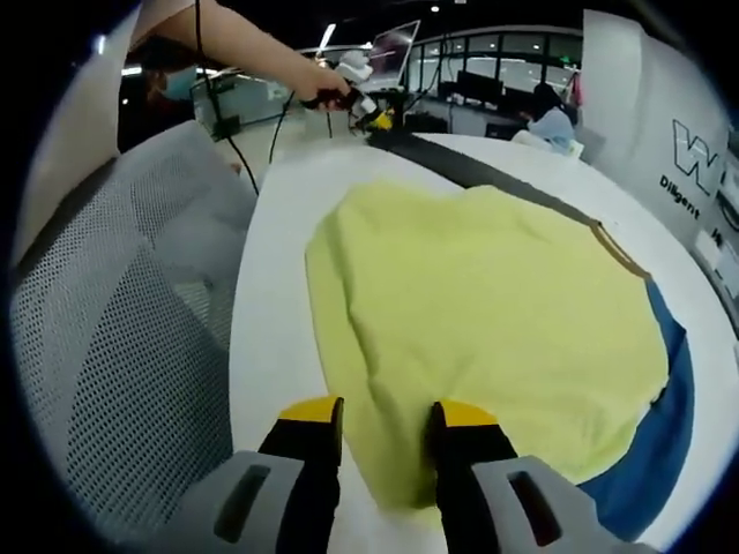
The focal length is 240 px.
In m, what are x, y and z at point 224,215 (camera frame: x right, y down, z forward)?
(-0.183, -0.084, 0.230)

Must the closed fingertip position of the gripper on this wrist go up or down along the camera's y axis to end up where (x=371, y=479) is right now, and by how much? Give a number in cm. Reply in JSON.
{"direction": "down", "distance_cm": 4.0}

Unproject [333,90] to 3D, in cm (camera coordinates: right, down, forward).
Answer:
(-9.4, -37.1, 34.1)

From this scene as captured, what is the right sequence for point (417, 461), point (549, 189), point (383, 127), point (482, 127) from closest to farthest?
1. point (417, 461)
2. point (549, 189)
3. point (383, 127)
4. point (482, 127)

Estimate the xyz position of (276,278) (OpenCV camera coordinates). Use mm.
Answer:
(-89, -8, 191)

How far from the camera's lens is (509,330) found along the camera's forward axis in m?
0.155

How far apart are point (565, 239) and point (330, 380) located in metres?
0.287

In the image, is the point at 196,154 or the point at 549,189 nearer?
the point at 196,154

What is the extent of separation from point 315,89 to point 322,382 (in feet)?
1.533

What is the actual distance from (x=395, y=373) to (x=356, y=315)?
4.8 centimetres

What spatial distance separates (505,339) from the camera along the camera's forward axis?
0.150 metres

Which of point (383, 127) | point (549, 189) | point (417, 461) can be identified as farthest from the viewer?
point (383, 127)

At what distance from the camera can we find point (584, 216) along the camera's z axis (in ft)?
0.927

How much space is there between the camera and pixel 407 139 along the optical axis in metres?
0.482

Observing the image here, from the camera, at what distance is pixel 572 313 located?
0.164 metres

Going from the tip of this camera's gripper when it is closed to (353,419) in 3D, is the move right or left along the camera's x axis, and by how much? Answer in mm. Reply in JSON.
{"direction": "left", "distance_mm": 27}

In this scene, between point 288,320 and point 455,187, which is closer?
point 288,320

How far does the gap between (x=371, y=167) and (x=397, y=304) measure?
276 millimetres

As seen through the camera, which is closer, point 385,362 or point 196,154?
point 385,362

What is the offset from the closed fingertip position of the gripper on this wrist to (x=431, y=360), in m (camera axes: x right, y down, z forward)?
(0.018, -0.012, 0.014)

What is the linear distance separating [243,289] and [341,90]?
0.409m

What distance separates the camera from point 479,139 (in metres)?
0.581

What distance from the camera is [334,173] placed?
0.340m

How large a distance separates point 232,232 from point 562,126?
7.576ft

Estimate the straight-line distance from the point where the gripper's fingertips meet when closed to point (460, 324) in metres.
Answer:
0.060

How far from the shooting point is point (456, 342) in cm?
15.0

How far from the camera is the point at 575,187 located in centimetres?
39.6
